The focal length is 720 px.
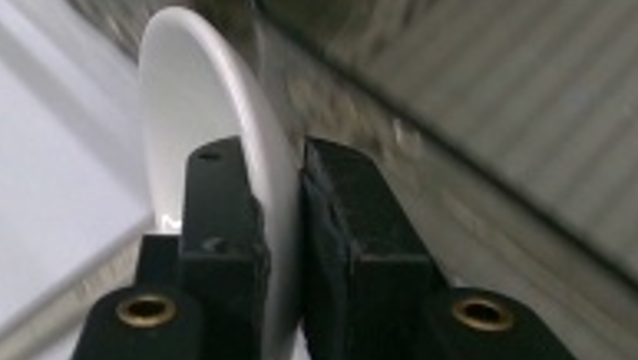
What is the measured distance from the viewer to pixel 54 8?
0.23 m

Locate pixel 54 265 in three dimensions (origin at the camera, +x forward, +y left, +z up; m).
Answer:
(0.194, 0.074, -0.024)

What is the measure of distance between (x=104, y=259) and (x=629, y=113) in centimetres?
16.0

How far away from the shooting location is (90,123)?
0.704ft

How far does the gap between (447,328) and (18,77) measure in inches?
7.56

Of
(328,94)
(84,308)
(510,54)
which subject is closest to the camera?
(328,94)

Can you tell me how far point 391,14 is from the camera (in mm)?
237

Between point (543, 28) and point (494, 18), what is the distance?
0.051 ft

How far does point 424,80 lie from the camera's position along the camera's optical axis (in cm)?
23.0

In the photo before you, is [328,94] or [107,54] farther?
[107,54]

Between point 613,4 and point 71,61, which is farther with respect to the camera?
point 613,4

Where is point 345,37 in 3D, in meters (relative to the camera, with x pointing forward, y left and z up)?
(0.230, -0.008, 0.045)

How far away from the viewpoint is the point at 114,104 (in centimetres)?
21.8

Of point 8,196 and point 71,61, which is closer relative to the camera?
point 8,196

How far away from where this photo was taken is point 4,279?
0.19 meters

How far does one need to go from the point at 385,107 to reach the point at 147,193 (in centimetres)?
9.3

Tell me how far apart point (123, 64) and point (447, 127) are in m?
0.10

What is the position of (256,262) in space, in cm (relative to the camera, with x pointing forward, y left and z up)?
(7.4, 0.7, -0.8)

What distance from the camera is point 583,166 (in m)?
0.22

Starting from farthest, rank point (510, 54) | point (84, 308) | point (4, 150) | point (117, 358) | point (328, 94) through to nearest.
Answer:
point (510, 54), point (4, 150), point (84, 308), point (328, 94), point (117, 358)

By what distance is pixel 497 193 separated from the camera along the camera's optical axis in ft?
0.43

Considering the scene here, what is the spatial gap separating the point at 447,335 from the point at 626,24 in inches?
8.06

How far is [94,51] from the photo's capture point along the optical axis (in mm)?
227
